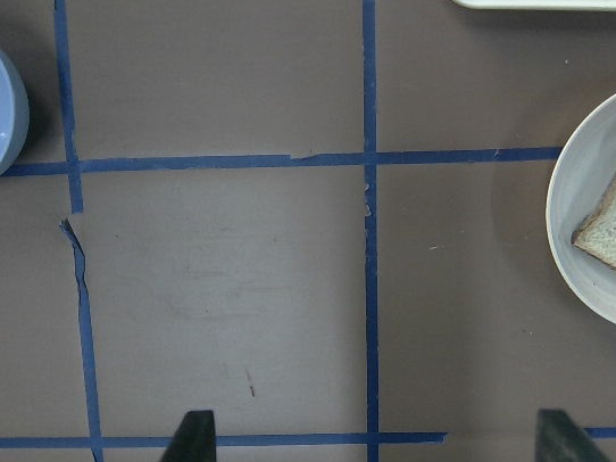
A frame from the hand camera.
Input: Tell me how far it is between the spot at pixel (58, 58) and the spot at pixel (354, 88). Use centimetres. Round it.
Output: Approximately 23 cm
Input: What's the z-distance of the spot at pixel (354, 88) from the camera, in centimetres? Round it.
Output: Approximately 42 cm
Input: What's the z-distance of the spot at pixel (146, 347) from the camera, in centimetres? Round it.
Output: Approximately 45 cm
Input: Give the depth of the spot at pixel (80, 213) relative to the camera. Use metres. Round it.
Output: Approximately 0.44 m
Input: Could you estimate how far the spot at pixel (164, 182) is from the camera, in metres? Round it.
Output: Approximately 0.43 m
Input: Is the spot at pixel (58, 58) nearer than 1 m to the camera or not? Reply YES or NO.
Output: YES
